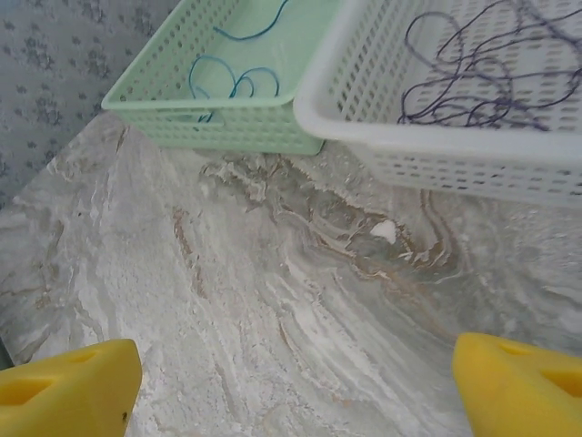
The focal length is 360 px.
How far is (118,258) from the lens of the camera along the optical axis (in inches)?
14.82

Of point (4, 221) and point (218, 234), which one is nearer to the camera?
point (218, 234)

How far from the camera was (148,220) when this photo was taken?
39.1 centimetres

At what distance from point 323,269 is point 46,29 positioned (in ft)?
1.905

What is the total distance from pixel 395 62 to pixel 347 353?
0.253 m

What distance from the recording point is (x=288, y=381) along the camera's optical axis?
247mm

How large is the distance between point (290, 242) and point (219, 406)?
0.447 ft

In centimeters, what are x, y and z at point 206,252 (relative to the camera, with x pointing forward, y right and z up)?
(33.6, -8.1, -3.2)

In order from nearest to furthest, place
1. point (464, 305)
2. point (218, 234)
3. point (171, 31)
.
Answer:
point (464, 305), point (218, 234), point (171, 31)

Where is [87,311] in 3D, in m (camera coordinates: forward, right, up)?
(0.352, -0.205, -0.093)

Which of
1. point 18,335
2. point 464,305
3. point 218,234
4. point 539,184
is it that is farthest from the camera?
point 18,335

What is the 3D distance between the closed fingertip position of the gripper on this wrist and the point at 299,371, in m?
0.170

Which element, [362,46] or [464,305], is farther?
[362,46]

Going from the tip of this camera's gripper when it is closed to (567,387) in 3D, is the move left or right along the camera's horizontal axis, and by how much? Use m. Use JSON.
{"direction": "right", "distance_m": 0.055}

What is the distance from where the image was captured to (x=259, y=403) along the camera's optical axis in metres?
0.246

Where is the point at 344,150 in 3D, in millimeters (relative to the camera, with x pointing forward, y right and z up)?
(340, 50, 65)

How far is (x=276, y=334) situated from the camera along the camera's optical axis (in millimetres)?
268

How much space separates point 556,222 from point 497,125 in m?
0.092

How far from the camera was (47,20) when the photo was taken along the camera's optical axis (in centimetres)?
53.7

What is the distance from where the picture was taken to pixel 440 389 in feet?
0.697

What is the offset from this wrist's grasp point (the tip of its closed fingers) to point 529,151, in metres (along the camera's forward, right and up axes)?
(0.065, 0.106, 0.066)

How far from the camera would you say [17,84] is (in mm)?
537

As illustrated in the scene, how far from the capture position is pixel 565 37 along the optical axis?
12.04 inches

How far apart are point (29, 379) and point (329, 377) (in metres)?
0.200

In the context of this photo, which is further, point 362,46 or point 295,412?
point 362,46

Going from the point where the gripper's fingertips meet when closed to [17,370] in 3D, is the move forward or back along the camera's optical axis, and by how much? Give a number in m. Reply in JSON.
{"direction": "back", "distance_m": 0.020}

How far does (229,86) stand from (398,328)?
1.208ft
